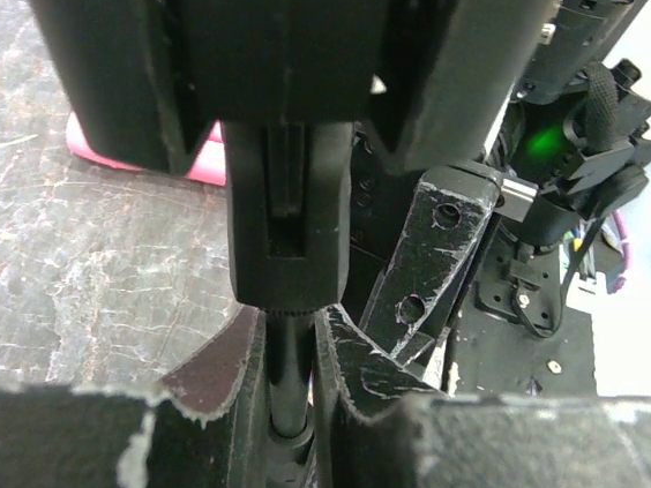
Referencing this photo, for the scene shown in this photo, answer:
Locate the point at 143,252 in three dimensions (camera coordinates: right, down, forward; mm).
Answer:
(-135, 6, 363)

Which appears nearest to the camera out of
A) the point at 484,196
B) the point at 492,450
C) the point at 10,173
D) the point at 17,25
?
the point at 492,450

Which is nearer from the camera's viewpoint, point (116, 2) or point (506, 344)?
point (116, 2)

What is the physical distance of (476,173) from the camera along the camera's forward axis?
153 millimetres

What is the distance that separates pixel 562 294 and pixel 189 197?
0.316 meters

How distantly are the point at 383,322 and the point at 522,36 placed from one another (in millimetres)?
128

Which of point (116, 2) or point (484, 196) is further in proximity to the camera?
point (484, 196)

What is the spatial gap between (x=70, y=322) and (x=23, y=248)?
7.0 centimetres

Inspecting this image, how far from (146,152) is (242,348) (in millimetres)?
48

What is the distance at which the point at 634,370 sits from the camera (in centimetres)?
40.2

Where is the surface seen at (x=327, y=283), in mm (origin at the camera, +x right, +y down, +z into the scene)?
(0, 7, 93)

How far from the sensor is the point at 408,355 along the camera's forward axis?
19.2cm

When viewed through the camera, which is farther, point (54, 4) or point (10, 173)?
point (10, 173)

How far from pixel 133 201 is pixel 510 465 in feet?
1.285

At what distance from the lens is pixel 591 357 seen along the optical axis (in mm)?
397

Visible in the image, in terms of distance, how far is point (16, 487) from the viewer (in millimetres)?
30

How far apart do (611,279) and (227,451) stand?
476 millimetres

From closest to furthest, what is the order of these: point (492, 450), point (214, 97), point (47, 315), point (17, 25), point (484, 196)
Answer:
point (492, 450), point (214, 97), point (484, 196), point (47, 315), point (17, 25)

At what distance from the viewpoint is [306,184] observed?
8.0 centimetres

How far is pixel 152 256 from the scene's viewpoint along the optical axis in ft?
1.189

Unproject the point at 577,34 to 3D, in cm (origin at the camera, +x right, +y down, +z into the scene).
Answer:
(9.2, -7.7, 18.5)

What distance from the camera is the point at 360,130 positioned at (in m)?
0.159

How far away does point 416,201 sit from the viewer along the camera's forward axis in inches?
6.00
